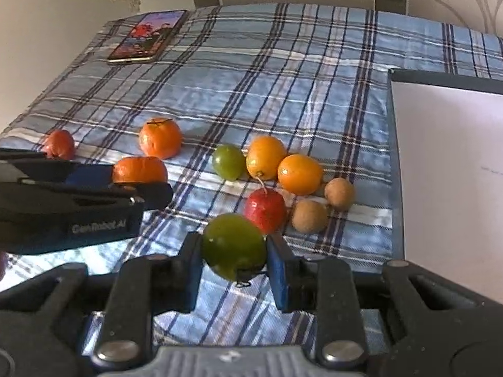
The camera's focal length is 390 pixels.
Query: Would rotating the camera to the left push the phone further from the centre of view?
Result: No
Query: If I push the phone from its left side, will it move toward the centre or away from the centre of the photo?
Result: Toward the centre
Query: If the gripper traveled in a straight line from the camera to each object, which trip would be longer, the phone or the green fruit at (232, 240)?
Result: The phone
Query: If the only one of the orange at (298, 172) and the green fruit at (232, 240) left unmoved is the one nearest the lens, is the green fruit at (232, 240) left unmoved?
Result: Yes
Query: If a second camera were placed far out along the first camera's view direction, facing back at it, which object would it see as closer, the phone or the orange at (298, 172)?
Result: The phone
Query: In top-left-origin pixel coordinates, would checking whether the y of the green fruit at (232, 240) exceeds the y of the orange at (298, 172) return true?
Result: Yes
